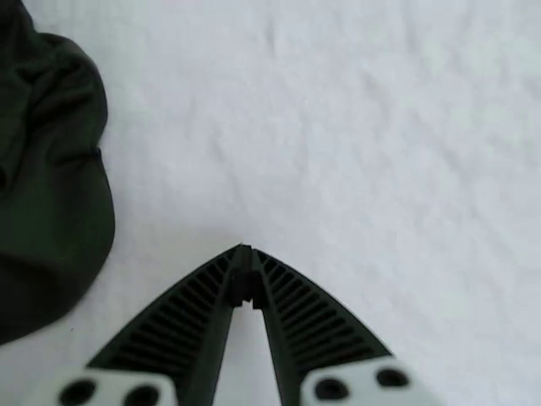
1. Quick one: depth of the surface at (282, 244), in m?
0.136 m
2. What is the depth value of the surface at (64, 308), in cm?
13.8 cm
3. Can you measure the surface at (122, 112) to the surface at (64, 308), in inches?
2.9 in
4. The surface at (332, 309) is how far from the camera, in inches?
3.7 in
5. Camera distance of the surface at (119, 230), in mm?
143 mm
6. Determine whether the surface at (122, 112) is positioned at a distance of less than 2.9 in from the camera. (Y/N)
N
